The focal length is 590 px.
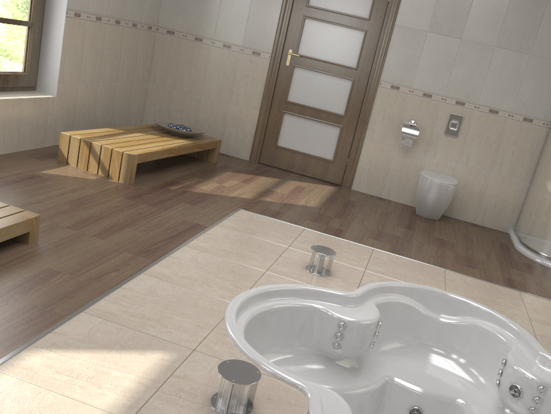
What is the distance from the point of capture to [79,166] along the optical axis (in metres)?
4.39

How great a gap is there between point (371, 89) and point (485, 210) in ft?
5.10

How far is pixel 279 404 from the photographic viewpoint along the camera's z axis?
2.08 metres

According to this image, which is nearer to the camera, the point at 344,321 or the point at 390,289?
the point at 344,321

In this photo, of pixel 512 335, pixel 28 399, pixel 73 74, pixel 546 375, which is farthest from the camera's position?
pixel 73 74

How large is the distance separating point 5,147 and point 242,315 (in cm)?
252

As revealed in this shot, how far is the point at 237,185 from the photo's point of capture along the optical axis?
16.2 ft

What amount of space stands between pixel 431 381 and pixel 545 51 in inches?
129

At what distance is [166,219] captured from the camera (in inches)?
147

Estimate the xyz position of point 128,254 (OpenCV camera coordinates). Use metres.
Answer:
(-0.75, 0.25, 3.07)

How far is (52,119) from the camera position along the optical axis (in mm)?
4751

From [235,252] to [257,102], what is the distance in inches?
108

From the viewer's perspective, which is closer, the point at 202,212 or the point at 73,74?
the point at 202,212

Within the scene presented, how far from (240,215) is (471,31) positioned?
2754mm

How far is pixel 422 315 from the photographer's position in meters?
3.49

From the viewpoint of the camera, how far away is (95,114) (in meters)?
5.32

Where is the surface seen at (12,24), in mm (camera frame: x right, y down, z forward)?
(-1868, -1294, 4295)

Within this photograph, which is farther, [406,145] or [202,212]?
[406,145]

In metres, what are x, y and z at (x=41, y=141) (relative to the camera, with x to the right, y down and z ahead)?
(-1.83, -0.51, 4.69)

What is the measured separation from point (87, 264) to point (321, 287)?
122 cm

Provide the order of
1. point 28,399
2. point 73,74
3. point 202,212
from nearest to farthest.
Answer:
point 28,399 → point 202,212 → point 73,74

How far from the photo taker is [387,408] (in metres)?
3.25

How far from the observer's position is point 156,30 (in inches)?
235
